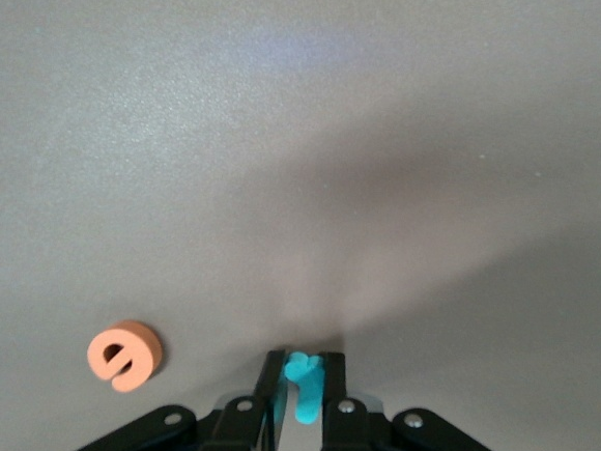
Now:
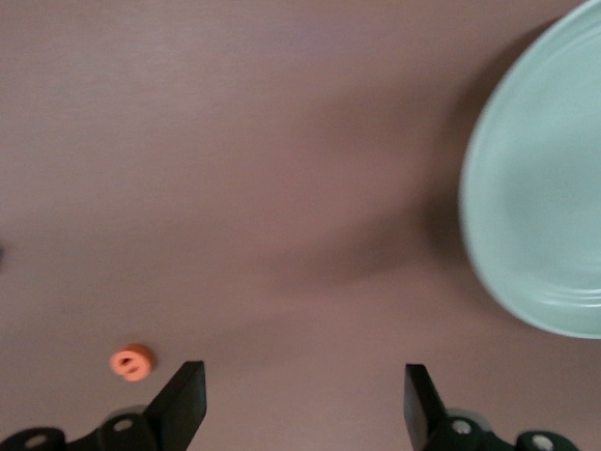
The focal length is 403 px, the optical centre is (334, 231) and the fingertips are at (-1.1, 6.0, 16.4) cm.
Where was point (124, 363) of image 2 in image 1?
[111, 356]
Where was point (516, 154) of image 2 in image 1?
out of view
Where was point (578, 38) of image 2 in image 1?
out of view
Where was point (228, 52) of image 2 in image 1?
out of view
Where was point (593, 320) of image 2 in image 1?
out of view
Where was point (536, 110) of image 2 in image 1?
out of view
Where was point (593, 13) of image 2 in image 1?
out of view
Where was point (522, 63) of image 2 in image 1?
out of view
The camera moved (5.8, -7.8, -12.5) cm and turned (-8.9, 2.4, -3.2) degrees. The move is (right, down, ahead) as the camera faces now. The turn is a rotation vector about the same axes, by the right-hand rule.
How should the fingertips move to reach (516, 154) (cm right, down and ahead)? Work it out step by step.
Same point in image 1: out of view, so can't triangulate
Depth by eye ≈ 22.5 cm
Right of the camera = (x − centre x) × depth / focal length = (516 − 334) × 22.5 / 403 = 10.2 cm
Down from the camera = (y − centre y) × depth / focal length = (154 − 231) × 22.5 / 403 = -4.3 cm
From the fingertips = (right, down, depth) − fingertips = (10.2, -4.3, 22.5) − (-1.1, 6.0, 16.4) = (11.3, -10.3, 6.1) cm
Between the fingers? no
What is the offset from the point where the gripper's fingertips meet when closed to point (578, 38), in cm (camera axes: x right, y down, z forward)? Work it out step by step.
Same point in image 1: out of view, so can't triangulate
Depth by eye ≈ 20.1 cm
Right of the camera ≈ 12.4 cm
Down from the camera ≈ -9.8 cm
From the fingertips = (right, down, depth) − fingertips = (12.4, -9.8, 20.1) − (-1.1, 6.0, 16.4) = (13.5, -15.8, 3.7) cm
Between the fingers? no
